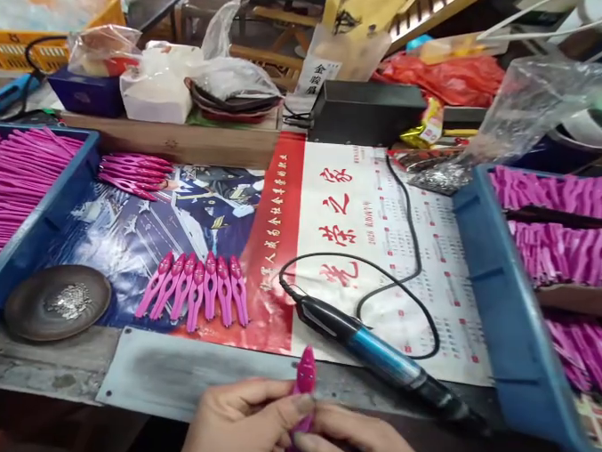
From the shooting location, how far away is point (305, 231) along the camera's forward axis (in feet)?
1.446

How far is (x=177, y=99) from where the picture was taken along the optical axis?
36.8 centimetres

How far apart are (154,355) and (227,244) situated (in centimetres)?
20.2

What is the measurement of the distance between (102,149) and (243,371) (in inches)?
19.28

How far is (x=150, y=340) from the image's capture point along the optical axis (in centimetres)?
27.0

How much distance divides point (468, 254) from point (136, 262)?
0.455 metres

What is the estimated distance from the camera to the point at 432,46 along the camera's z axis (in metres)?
0.754

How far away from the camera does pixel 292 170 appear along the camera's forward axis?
0.524 metres

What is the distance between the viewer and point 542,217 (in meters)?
0.433

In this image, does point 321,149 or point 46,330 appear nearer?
point 46,330

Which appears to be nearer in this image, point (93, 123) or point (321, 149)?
point (93, 123)

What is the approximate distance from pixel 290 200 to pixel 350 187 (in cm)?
11.5

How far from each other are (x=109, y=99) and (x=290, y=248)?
1.237ft

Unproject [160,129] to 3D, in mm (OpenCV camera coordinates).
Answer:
(-215, -203, 411)

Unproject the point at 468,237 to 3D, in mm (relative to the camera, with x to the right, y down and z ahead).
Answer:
(219, 25, 479)

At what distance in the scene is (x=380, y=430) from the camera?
0.214 m

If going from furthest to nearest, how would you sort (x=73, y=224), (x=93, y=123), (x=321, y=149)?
(x=321, y=149) → (x=93, y=123) → (x=73, y=224)

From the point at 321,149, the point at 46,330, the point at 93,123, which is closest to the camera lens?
the point at 46,330

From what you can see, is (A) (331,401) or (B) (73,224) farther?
(B) (73,224)

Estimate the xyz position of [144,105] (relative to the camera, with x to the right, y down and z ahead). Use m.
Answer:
(-0.214, -0.226, 0.362)

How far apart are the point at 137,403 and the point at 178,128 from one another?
0.477 meters

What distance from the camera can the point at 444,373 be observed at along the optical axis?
35.4cm

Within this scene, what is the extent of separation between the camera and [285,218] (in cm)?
44.8
